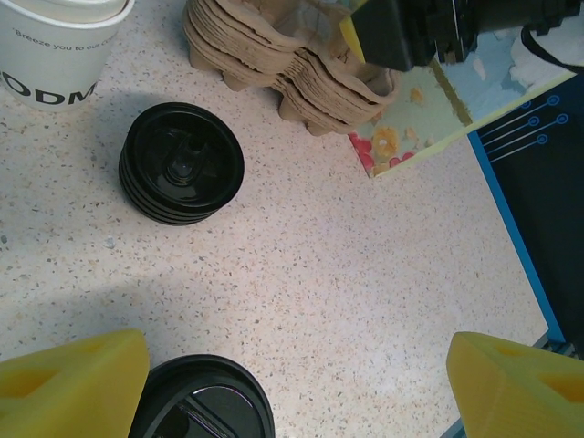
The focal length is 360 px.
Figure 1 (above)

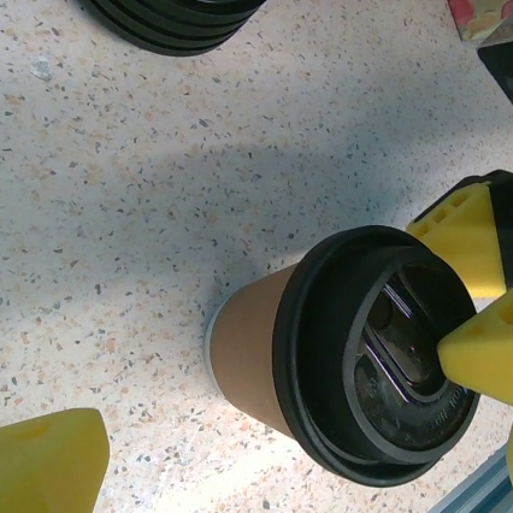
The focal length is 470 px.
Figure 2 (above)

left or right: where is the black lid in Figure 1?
left
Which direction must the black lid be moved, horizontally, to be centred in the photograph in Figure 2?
left
